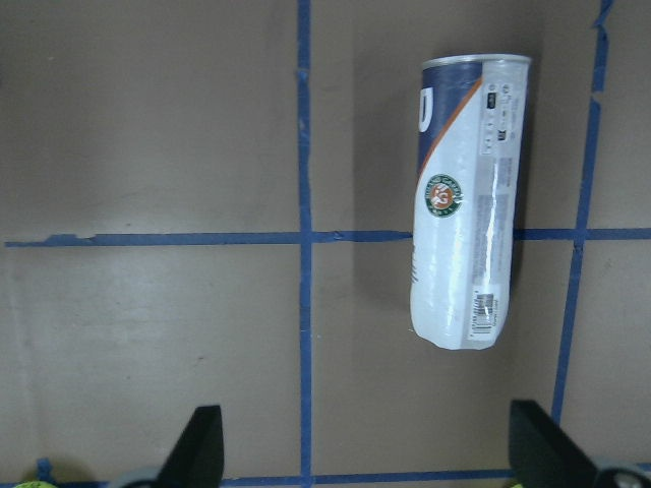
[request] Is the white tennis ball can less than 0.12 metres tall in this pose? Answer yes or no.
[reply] yes
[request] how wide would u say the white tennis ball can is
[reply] 0.069 metres, roughly.
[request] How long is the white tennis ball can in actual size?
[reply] Around 0.209 metres long.
